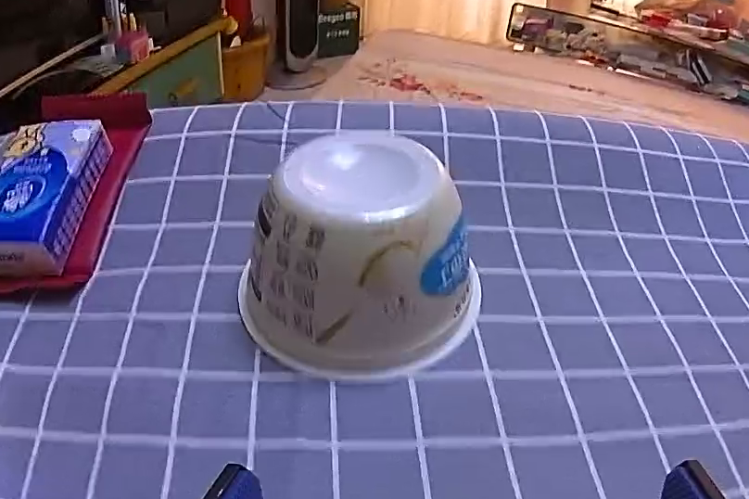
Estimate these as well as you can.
If the robot picked up the paper bowl near column 359, row 280, would it need to carry it left or right to reach the blue tissue pack?
A) left
B) right

A) left

Is the paper bowl near column 359, row 280 too wide for the fingers, given they open to 4.1 cm?
A) No
B) Yes

B) Yes

